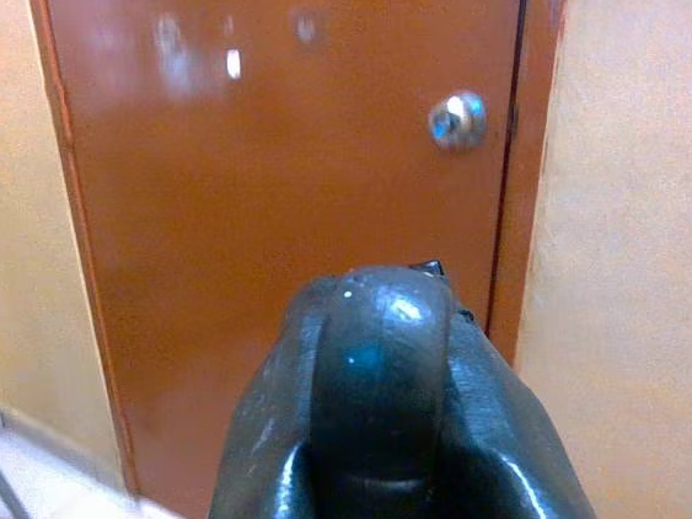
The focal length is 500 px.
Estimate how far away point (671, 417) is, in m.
0.539
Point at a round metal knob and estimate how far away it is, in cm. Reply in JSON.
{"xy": [455, 119], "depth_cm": 56.2}
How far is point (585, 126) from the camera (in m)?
0.508
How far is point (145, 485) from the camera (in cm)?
110.6
